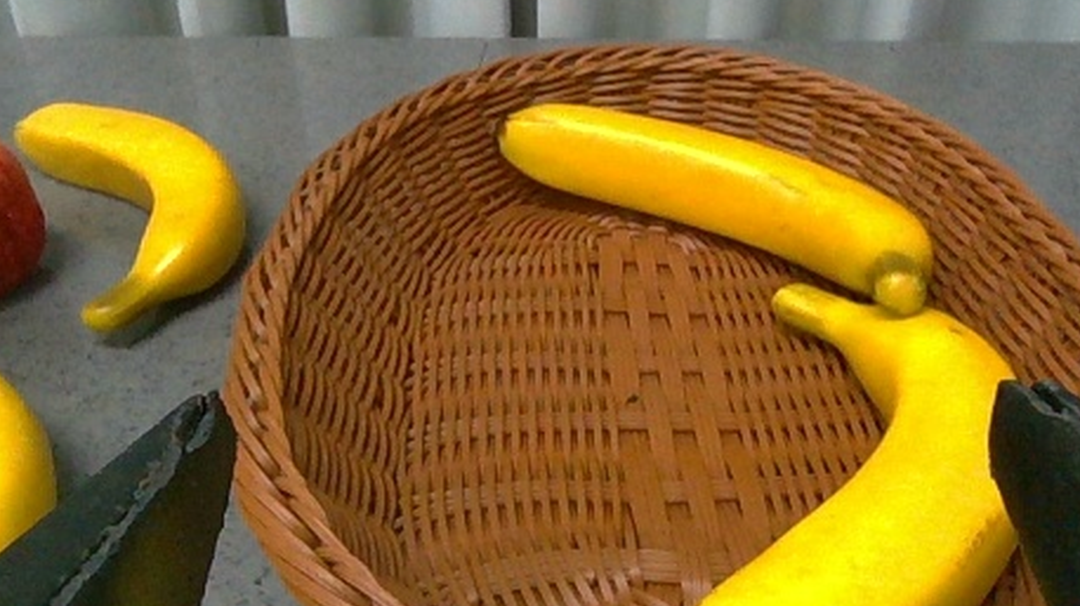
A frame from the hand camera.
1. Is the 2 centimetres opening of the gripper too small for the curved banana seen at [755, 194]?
Yes.
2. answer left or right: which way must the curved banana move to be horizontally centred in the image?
Left.
